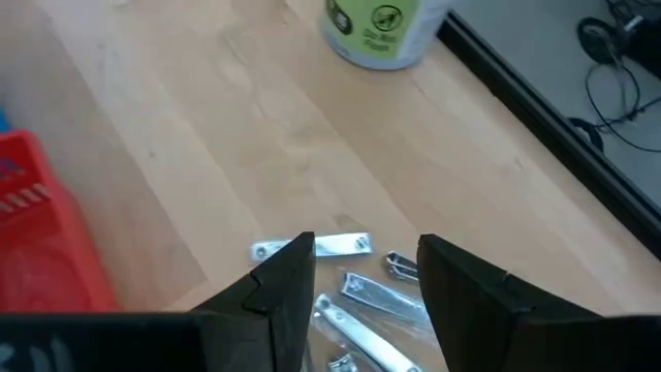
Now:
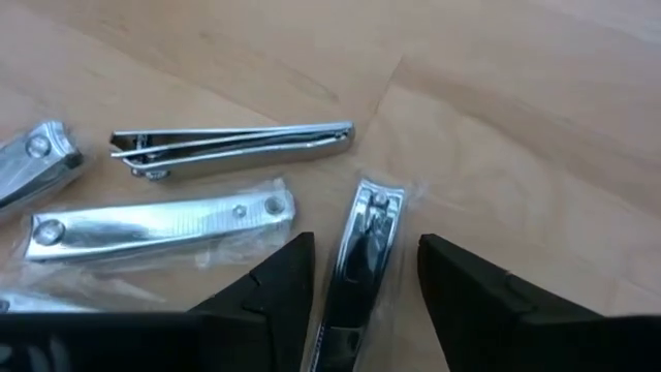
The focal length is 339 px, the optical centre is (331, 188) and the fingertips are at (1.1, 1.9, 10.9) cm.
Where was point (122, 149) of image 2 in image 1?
[390, 258]
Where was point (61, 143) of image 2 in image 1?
[368, 245]
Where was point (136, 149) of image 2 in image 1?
[395, 261]
